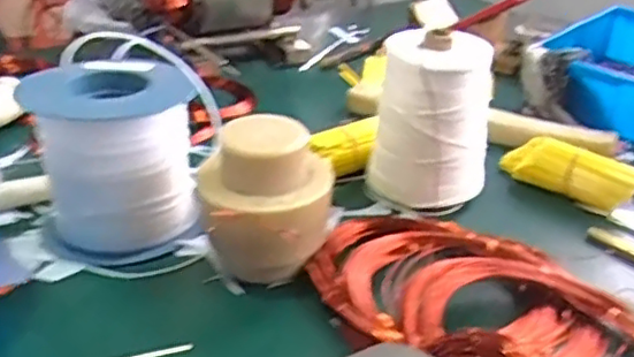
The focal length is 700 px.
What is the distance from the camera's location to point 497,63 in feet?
3.65

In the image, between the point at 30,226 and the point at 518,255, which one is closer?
the point at 518,255

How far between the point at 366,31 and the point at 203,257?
71.2cm

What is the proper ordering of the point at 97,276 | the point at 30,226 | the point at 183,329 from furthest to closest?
the point at 30,226
the point at 97,276
the point at 183,329

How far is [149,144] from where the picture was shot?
2.053ft

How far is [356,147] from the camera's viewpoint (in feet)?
2.50

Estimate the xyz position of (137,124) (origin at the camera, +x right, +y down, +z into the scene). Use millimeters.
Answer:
(-151, -45, 613)

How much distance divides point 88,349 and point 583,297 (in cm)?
39.1

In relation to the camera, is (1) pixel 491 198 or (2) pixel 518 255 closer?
(2) pixel 518 255

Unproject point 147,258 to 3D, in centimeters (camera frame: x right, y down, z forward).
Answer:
(-15.2, 7.3, 64.7)

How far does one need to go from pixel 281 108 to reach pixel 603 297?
62.9 centimetres

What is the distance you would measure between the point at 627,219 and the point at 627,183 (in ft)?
0.15

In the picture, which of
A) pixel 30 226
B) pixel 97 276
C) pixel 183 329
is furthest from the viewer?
pixel 30 226

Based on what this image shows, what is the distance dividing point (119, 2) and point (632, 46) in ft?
2.59

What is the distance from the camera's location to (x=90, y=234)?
64.2 centimetres

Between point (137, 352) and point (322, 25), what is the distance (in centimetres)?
77.3

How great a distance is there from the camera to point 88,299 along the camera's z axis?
1.927ft

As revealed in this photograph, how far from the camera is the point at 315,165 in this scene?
612 millimetres

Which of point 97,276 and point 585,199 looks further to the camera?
point 585,199

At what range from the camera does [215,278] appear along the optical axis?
615 mm

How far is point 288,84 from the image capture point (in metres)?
1.08

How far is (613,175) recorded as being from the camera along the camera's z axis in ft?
2.29

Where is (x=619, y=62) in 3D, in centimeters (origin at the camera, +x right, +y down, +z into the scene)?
(49.2, -18.8, 111.5)
